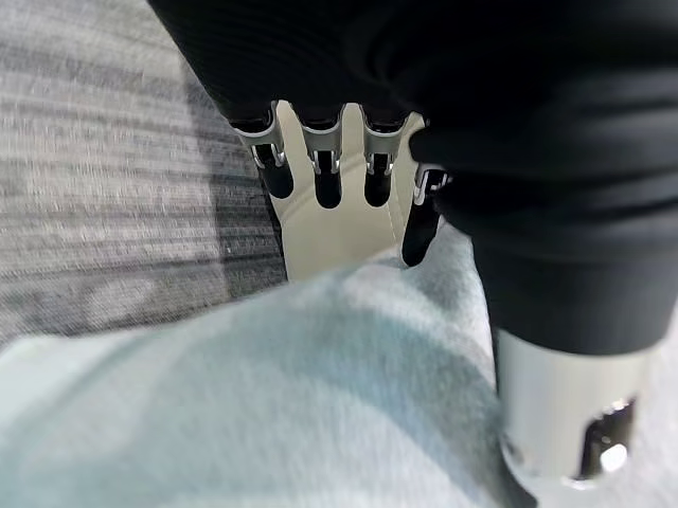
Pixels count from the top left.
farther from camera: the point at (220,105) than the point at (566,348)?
yes
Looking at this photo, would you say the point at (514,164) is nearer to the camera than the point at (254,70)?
yes
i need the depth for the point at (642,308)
0.057 m
